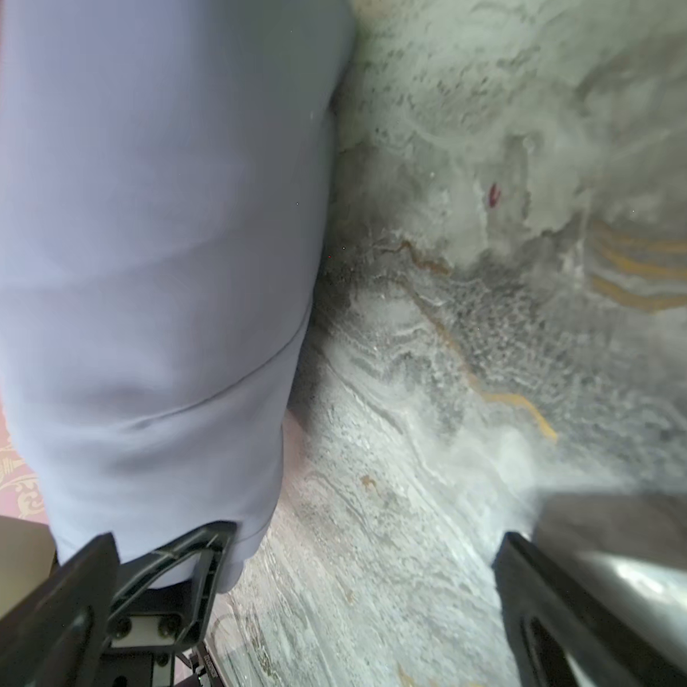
### Gripper vs the lavender cloth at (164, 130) in the camera picture: move up or move down to point straight at it?
A: up B: down
A

### Which direction, left or right, aligns the end effector with the lavender cloth?
A: right B: left
B

